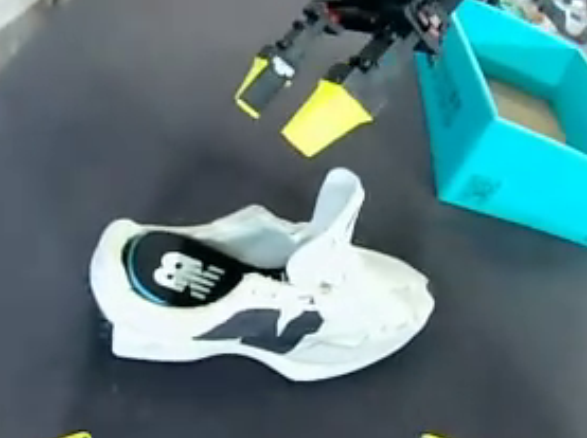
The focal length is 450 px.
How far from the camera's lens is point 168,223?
438 mm

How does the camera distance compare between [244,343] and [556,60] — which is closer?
[244,343]

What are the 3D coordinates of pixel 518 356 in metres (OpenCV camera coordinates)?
(0.245, 0.139, 0.421)

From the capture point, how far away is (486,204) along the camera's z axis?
519mm

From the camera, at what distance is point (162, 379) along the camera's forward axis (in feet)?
1.122

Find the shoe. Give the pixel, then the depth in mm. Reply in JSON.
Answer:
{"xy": [270, 293], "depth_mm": 299}

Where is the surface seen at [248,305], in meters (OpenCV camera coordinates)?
(-0.030, 0.059, 0.298)

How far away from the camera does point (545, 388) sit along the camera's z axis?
0.404 metres

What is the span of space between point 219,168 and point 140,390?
0.259m

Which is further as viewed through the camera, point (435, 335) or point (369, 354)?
point (435, 335)

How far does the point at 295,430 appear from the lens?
33.8 cm

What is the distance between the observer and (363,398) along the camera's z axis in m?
0.365

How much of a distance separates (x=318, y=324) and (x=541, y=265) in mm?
344

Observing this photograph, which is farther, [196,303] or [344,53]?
[344,53]

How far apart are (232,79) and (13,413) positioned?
0.493m

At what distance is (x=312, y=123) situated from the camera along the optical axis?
25.6 centimetres

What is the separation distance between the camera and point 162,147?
50.0 cm

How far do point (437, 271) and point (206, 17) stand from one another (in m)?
0.556
